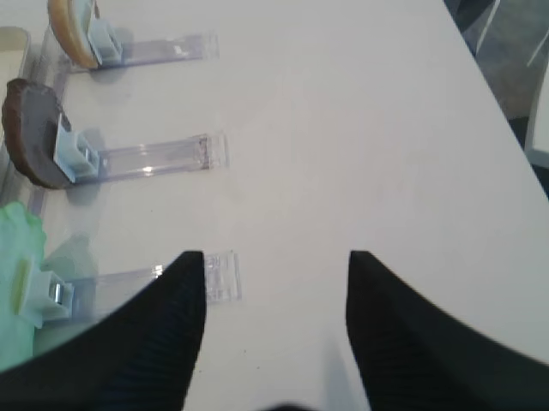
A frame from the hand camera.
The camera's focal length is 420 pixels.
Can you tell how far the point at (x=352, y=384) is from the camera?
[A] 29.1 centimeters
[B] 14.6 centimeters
A

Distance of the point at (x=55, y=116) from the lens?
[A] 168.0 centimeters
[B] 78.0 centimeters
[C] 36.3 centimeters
C

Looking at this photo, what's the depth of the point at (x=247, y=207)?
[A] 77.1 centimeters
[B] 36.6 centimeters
B

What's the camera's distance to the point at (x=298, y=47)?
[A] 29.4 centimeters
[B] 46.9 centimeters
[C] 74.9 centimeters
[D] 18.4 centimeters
B

